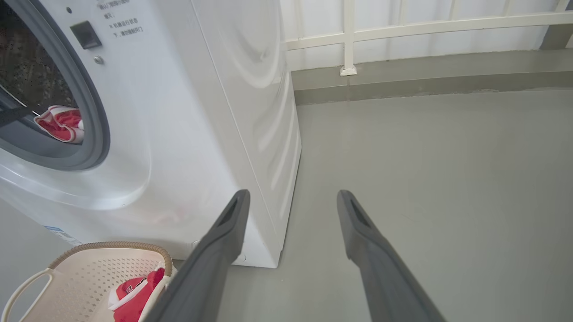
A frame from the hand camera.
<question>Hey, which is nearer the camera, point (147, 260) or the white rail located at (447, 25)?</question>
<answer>point (147, 260)</answer>
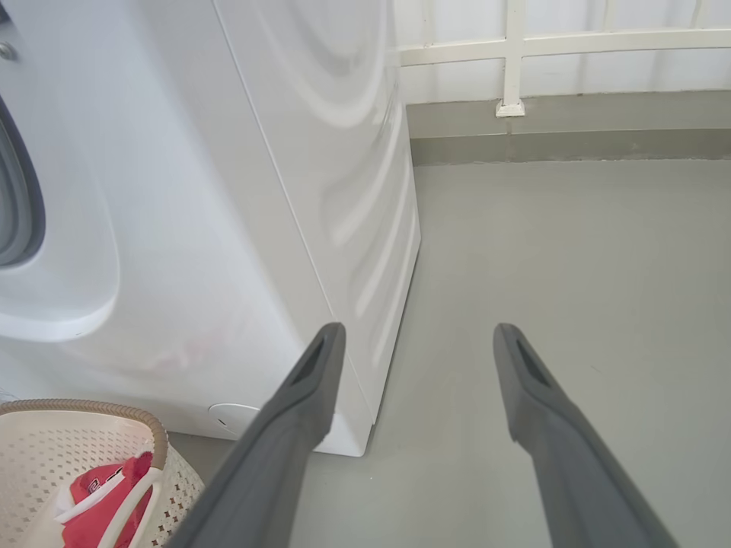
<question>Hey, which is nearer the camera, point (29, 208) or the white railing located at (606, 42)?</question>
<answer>point (29, 208)</answer>
